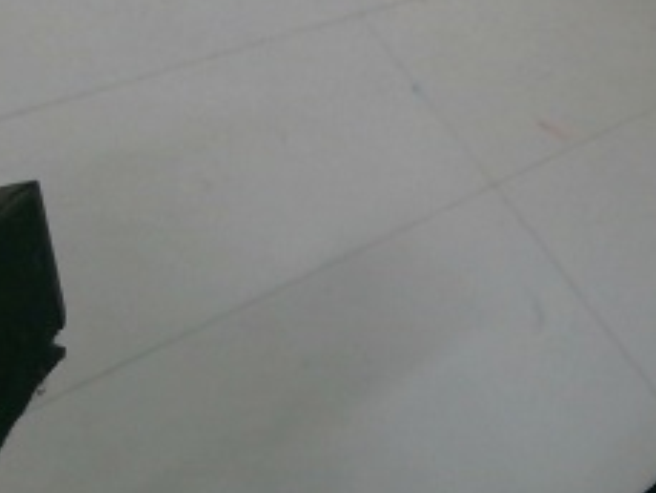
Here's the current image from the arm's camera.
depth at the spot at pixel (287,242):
200 millimeters
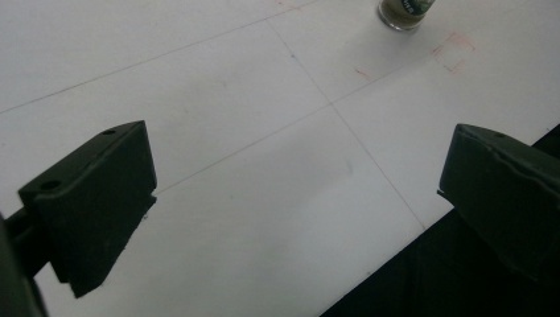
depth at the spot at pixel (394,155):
204 millimeters
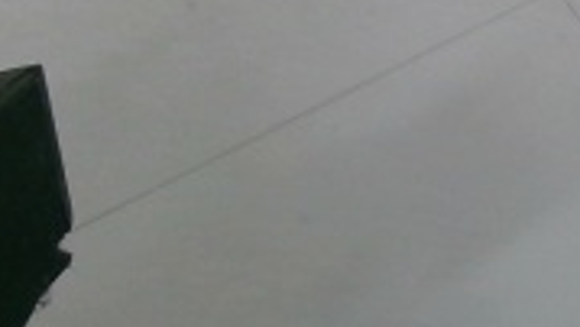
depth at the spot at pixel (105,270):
168 millimeters
